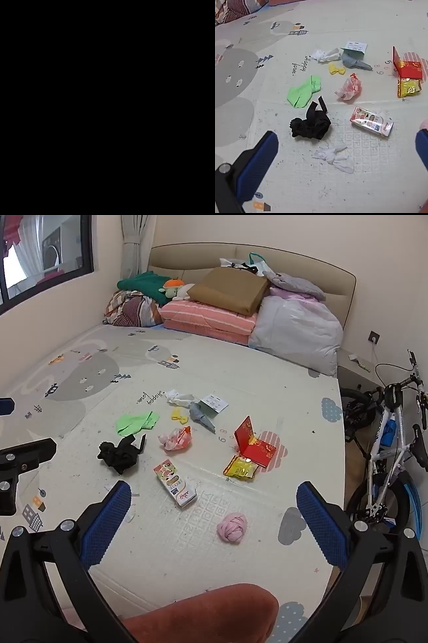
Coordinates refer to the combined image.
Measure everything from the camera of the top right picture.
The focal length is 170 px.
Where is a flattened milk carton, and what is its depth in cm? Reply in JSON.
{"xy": [371, 121], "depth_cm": 47.2}
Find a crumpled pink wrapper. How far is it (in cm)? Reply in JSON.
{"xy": [349, 88], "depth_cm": 53.5}
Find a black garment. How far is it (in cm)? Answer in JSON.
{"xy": [312, 122], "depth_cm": 46.3}
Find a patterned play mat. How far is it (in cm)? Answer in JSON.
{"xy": [345, 24], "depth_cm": 81.2}
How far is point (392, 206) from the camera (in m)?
0.362
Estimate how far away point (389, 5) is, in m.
0.887
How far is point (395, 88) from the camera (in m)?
0.574
